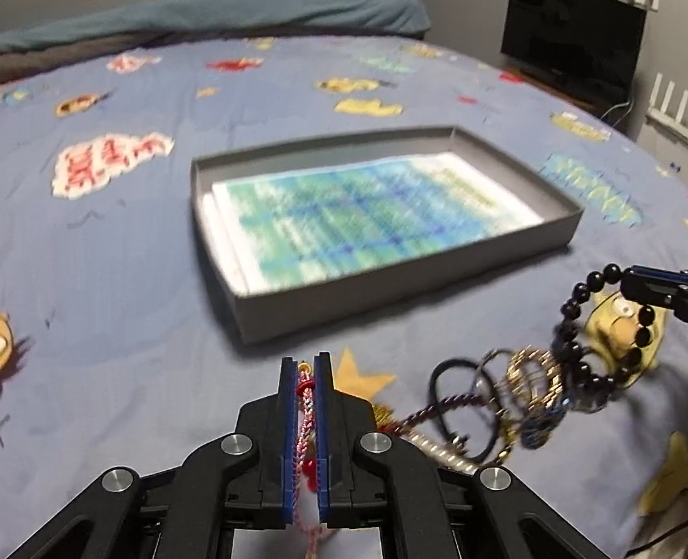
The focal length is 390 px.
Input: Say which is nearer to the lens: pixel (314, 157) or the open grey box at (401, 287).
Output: The open grey box at (401, 287)
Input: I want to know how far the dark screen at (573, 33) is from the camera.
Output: About 116.1 centimetres
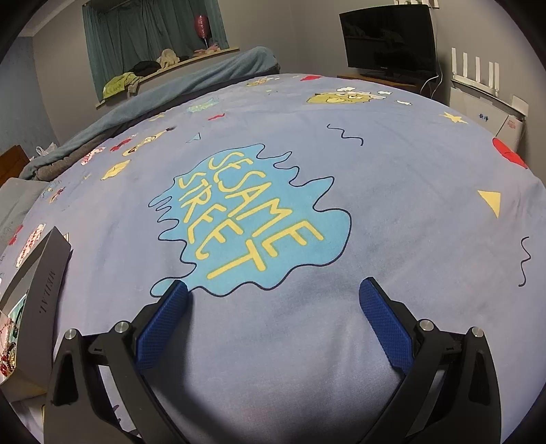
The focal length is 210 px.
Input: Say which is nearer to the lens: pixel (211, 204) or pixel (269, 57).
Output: Pixel (211, 204)
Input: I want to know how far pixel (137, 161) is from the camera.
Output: About 31.9 centimetres
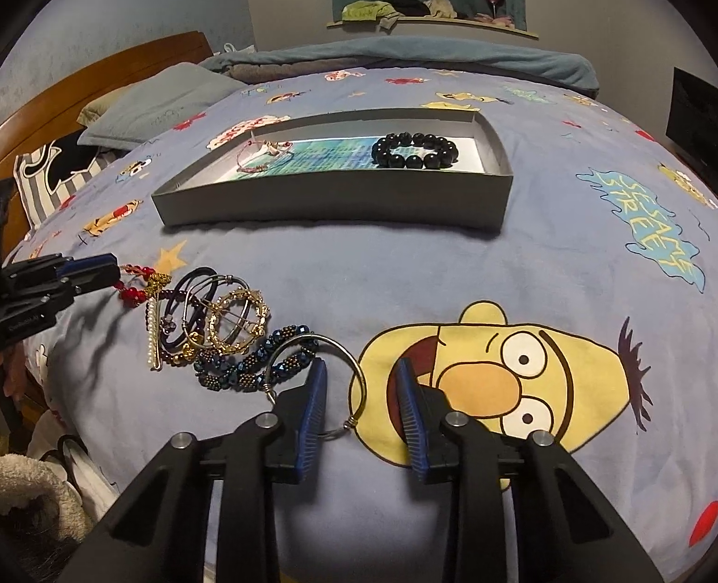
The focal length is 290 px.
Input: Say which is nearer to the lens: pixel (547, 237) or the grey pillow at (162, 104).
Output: Pixel (547, 237)
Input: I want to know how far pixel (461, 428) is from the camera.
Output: About 7.1 centimetres
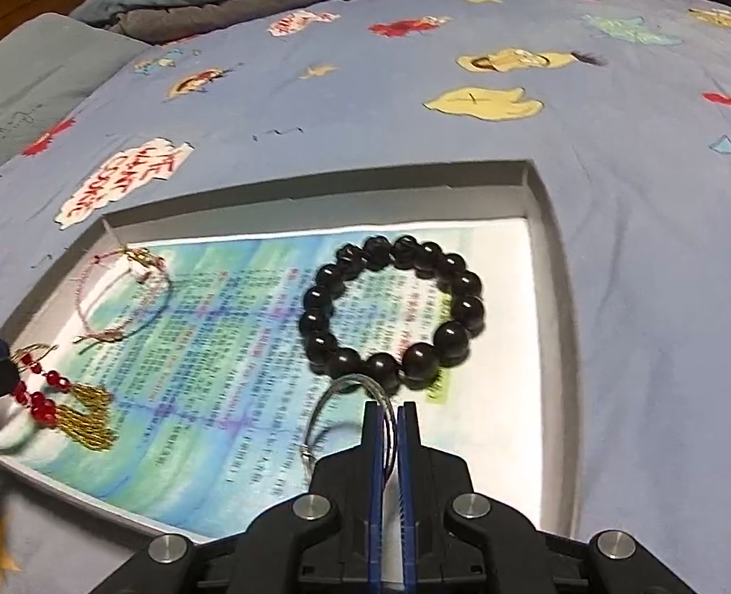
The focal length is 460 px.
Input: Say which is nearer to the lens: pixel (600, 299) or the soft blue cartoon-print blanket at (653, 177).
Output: Pixel (600, 299)
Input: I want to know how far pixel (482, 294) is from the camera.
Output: About 18.7 centimetres
